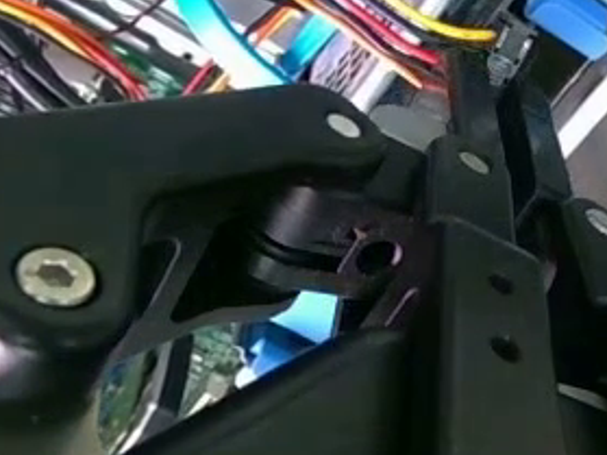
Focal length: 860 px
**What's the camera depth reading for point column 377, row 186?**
about 12.0 cm

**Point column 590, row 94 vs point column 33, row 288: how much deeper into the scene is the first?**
about 9.6 cm

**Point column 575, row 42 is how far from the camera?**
about 15.4 cm

